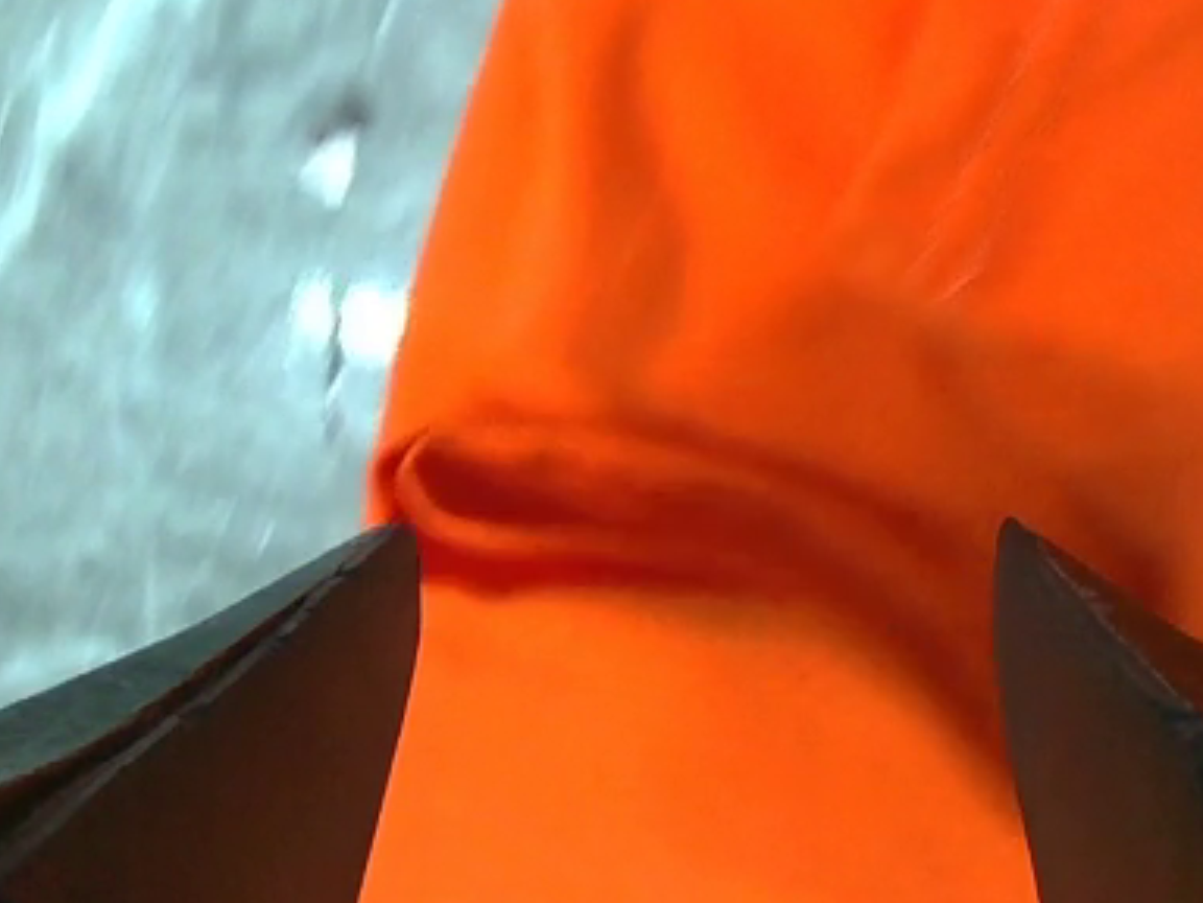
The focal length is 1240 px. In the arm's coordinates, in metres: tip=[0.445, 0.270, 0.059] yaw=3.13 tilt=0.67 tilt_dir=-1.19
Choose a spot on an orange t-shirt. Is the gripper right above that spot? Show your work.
Orange t-shirt: at (1126, 105)
Where the gripper would land: (764, 485)
Offset right in the image ≈ 0.045 m
Offset up in the image ≈ 0.053 m
Image right, in the arm's axes = (cos(yaw), sin(yaw)) = (cos(3.13), sin(3.13)) = (-1.000, 0.012)
Image up, in the arm's axes = (-sin(yaw), cos(yaw)) = (-0.012, -1.000)
Move = offset right × image right + offset up × image up = 0.045 × (-1.000, 0.012) + 0.053 × (-0.012, -1.000) = (-0.046, -0.052) m
Goal = tip + move = (0.445, 0.270) + (-0.046, -0.052) = (0.399, 0.218) m
Distance to move = √((-0.046)² + (-0.052)²) = 0.069 m
Lined up (within 0.02 m)? 0.069 ≥ 0.02, so no
